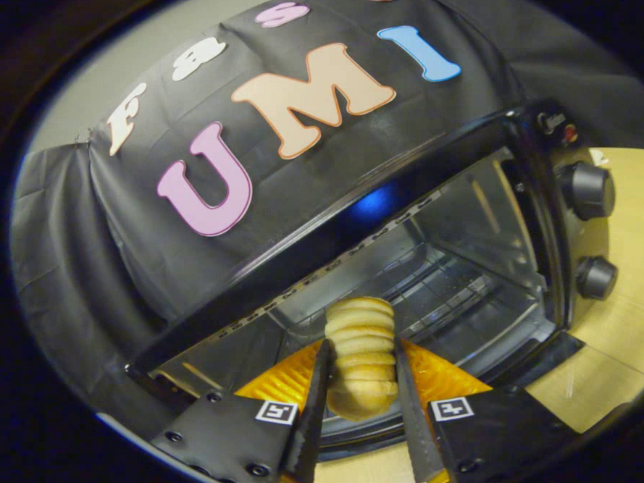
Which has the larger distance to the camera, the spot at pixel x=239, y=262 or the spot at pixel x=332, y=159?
the spot at pixel x=239, y=262
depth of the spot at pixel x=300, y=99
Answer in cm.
approx. 50.1 cm
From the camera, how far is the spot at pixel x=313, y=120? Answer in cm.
approx. 51.8 cm
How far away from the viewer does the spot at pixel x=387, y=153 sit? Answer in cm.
approx. 53.3 cm
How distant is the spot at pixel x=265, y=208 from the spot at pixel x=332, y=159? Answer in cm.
approx. 21.4 cm
